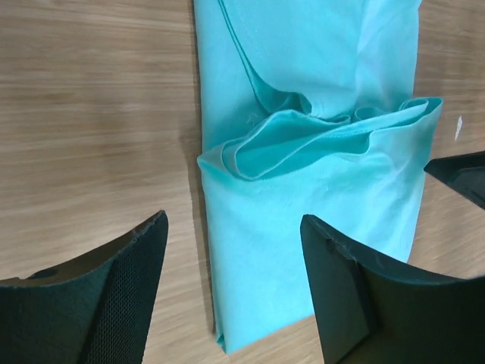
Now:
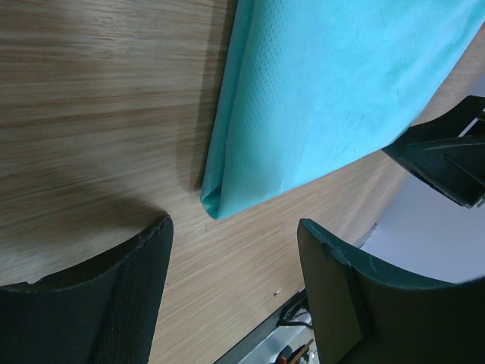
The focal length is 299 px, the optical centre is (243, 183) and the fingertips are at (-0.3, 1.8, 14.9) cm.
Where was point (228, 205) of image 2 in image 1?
[231, 337]
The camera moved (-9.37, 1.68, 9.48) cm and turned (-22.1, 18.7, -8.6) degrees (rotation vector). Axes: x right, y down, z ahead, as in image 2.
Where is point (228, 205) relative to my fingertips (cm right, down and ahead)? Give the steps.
Match in image 1: (231, 337)
Lens distortion: small
With the camera's turn undone = (231, 337) rotated by (22.1, -18.7, 8.6) degrees = (120, 205)
Shift in x = 120 − 228 = -108 px
Pixels from centre = 120 − 243 = -123 px
Depth = (focal length × move right − pixels from centre × move ahead) / shift = (299 × (-9.37) − (-123) × 9.48) / (-108) = (-2801.63 − (-1166.04)) / (-108) = -1635.59 / (-108) = 15.1 cm
Right of the camera = (x − centre x) × depth / focal length = (228 − 243) × 15.1 / 299 = -0.8 cm
Down from the camera = (y − centre y) × depth / focal length = (205 − 183) × 15.1 / 299 = 1.1 cm
From the fingertips = (right, down, depth) − fingertips = (-0.8, 1.1, 15.1) − (-0.3, 1.8, 14.9) = (-0.5, -0.7, 0.2) cm
Would the fingertips close on that exact spot? maybe
